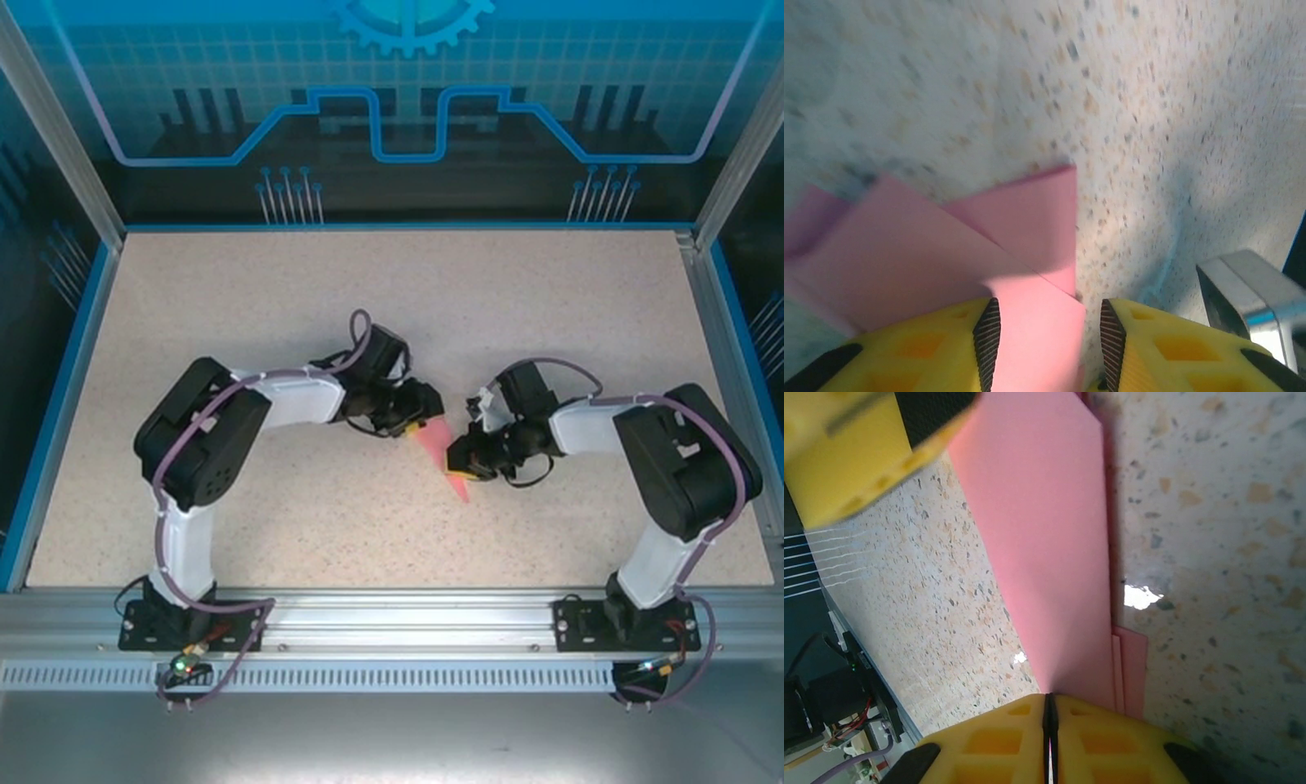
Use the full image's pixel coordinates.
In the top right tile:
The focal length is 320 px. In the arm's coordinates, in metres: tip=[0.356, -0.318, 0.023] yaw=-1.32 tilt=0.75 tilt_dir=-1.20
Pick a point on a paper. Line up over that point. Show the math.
Paper: pixel (931, 252)
Where the gripper would land: (1024, 292)
Error right in the picture ≈ -0.026 m
Error up in the picture ≈ 0.026 m
Picture right, in the arm's axes = (cos(yaw), sin(yaw)) = (cos(-1.32), sin(-1.32)) = (0.248, -0.969)
Picture up, in the arm's axes = (-sin(yaw), cos(yaw)) = (0.969, 0.248)
Move = error right × picture right + error up × picture up = -0.026 × (0.248, -0.969) + 0.026 × (0.969, 0.248) = (0.019, 0.032) m
Target = tip + move = (0.356, -0.318) + (0.019, 0.032) = (0.375, -0.286) m
Length of the move = √(0.019² + 0.032²) = 0.037 m
Lined up before the move (within 0.02 m)? 0.037 ≥ 0.02, so no
